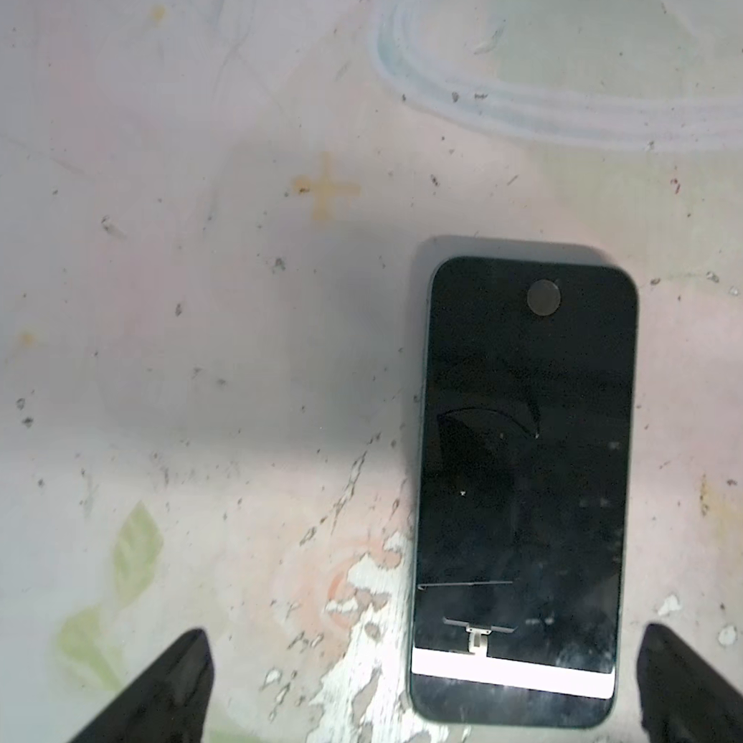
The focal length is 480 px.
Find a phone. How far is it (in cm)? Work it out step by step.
Pixel: (533, 327)
Endpoints: (419, 487), (626, 499)
Size in the image = sqrt((626 - 419)^2 + (499 - 487)^2) = 207 px
Actual size ≈ 7.1 cm
Depth = focal length * actual size / size in the image = 480 * 7.1 / 207 = 16.5 cm
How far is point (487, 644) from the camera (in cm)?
16.4
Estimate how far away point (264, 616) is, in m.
0.168
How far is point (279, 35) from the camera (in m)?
0.174
